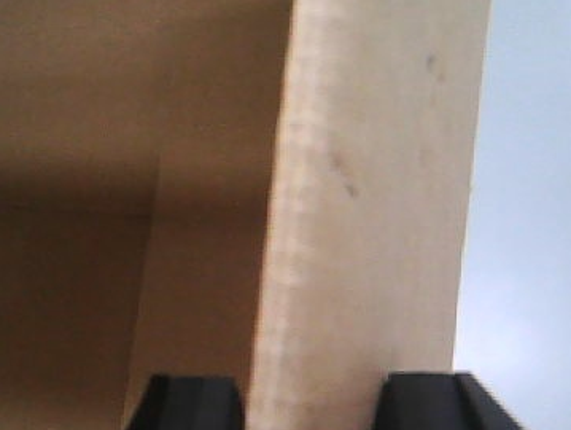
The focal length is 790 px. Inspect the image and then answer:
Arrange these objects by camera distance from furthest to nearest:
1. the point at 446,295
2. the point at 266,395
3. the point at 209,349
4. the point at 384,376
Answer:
the point at 209,349
the point at 446,295
the point at 384,376
the point at 266,395

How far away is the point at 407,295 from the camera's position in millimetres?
134

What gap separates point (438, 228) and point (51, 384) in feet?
0.84

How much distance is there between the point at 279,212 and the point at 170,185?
10.88 inches

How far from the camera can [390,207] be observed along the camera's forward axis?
0.377 feet

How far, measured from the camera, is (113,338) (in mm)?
372

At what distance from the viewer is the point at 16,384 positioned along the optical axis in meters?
0.37

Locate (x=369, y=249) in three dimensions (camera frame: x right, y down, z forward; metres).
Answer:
(0.011, 0.005, 0.106)

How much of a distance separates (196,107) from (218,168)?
0.123 feet

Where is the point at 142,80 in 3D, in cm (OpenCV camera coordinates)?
(-6.8, -6.5, 37.7)

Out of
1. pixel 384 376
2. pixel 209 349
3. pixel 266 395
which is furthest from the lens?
pixel 209 349

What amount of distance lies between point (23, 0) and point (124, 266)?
148 mm

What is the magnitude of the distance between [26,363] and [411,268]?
0.28 metres

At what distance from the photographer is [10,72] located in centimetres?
39.1

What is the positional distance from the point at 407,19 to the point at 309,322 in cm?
5.3

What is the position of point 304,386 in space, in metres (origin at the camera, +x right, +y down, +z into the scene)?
(0.002, 0.019, 0.086)

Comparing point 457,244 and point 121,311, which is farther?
point 121,311

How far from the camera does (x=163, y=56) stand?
0.37 meters

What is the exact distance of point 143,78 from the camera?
0.38 m

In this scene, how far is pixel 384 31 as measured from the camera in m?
0.10

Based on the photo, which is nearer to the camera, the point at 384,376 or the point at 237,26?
the point at 384,376

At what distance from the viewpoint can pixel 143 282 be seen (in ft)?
1.22

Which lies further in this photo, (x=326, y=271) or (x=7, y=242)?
(x=7, y=242)
